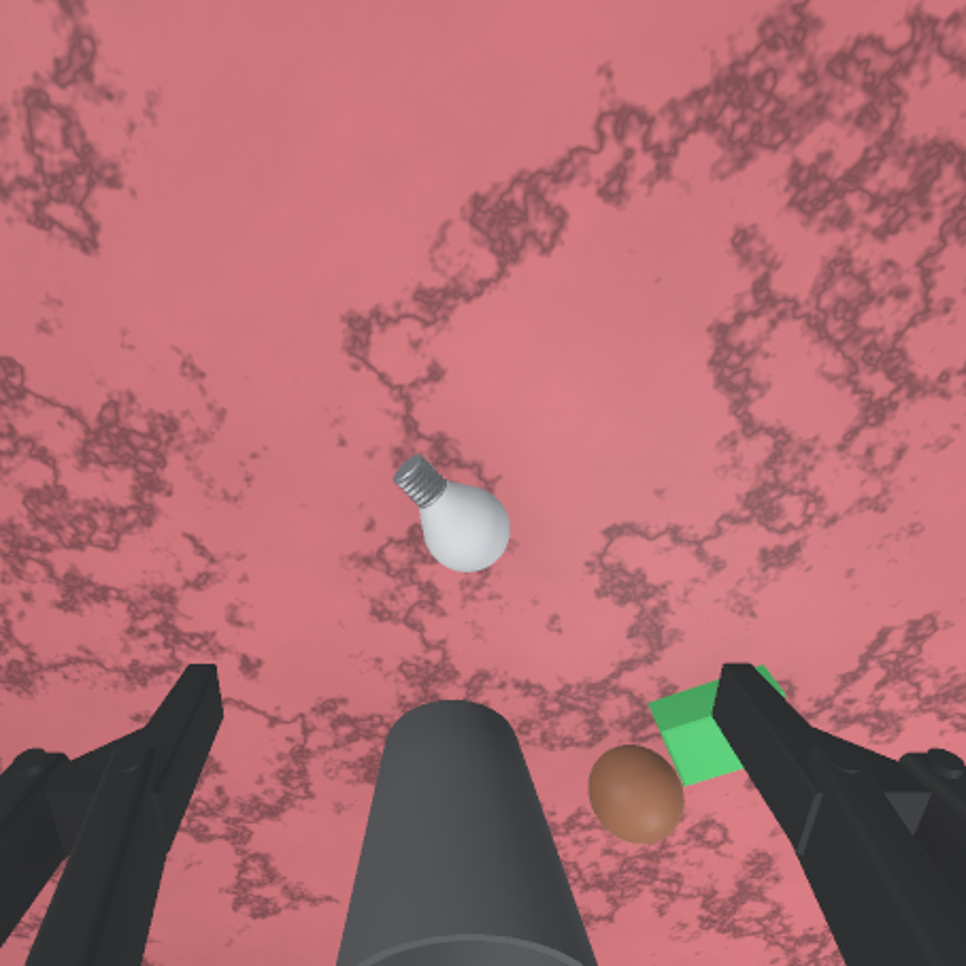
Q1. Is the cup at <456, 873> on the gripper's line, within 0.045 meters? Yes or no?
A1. No

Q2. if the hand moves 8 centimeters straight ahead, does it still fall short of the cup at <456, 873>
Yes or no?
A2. No

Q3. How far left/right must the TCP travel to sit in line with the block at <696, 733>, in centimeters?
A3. 10.7 centimeters to the right

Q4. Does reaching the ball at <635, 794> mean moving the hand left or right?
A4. Right

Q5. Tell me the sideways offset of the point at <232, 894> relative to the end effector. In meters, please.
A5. 0.107 meters to the left

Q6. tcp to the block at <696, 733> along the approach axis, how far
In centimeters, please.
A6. 10.9 centimeters

